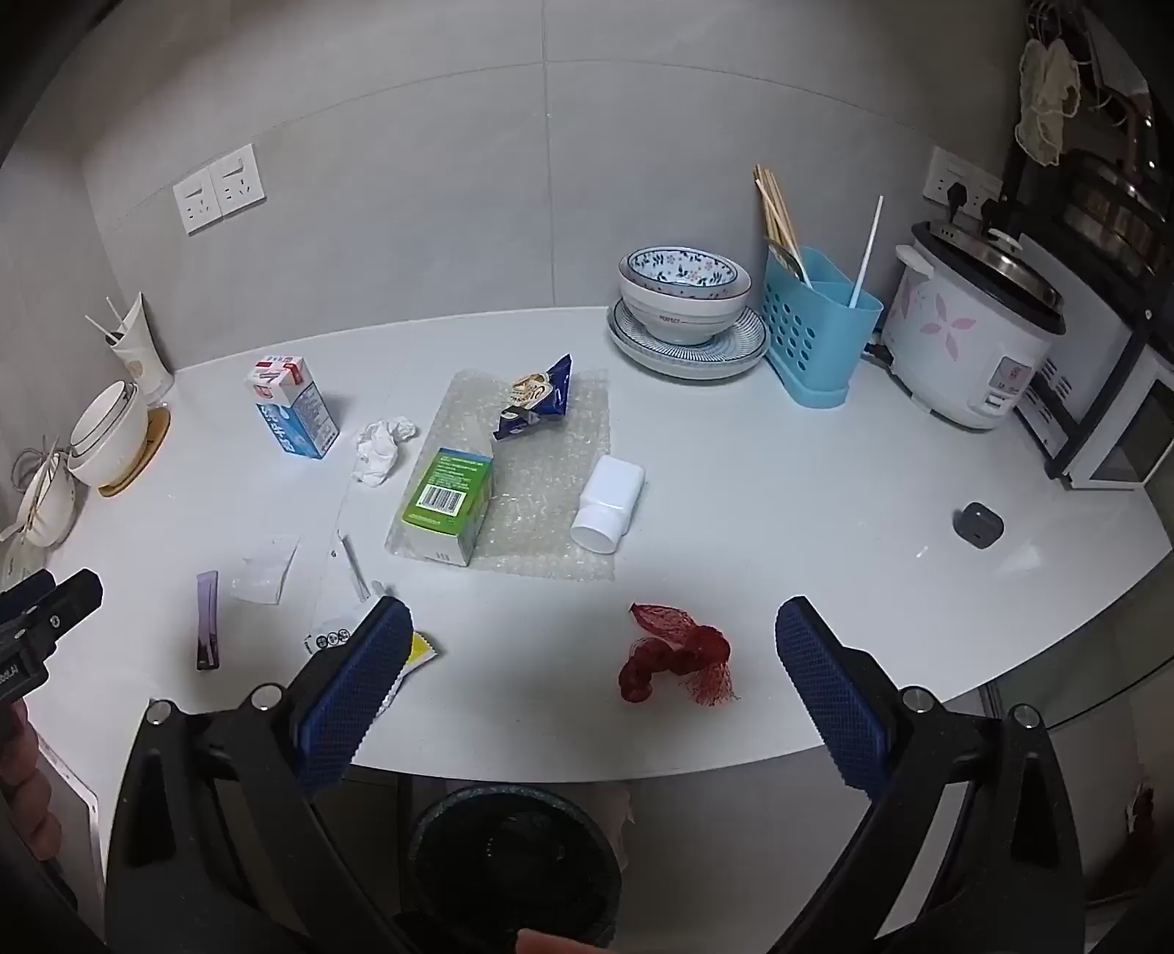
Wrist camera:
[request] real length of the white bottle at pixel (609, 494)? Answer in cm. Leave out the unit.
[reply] 7.3
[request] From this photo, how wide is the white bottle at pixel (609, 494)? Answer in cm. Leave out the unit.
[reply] 3.9
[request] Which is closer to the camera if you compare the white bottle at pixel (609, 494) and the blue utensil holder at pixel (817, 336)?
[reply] white bottle
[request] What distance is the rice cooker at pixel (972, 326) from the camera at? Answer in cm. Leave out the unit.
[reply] 35.2
